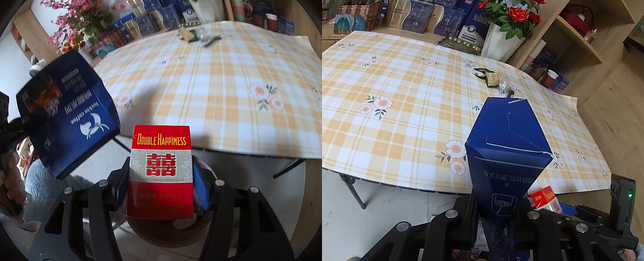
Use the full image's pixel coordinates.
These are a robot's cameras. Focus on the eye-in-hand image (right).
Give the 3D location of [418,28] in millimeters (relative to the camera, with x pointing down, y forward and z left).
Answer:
(-516, 644, 324)

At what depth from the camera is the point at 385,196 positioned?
1.854 ft

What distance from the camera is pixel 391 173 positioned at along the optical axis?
0.656 feet

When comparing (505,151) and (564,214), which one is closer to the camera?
(505,151)

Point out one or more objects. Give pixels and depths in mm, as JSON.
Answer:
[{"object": "yellow plaid flowered cloth", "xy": [387, 104], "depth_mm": 275}, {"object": "dark blue coffee box", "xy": [508, 156], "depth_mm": 59}]

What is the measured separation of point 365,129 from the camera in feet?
0.721

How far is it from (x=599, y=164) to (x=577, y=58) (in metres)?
0.703

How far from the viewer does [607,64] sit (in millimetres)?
677

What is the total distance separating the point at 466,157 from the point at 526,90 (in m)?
0.471

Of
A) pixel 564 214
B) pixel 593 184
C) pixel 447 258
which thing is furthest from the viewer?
pixel 593 184

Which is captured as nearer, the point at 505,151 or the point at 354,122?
the point at 505,151

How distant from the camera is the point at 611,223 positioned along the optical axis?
151mm

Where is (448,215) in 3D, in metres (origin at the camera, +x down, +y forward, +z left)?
(0.044, 0.075, 0.018)

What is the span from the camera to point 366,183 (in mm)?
553

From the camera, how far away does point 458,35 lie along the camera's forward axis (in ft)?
2.628

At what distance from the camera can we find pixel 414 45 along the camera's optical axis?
19.13 inches

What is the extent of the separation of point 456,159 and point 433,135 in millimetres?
62

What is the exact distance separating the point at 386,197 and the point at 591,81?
1226 millimetres
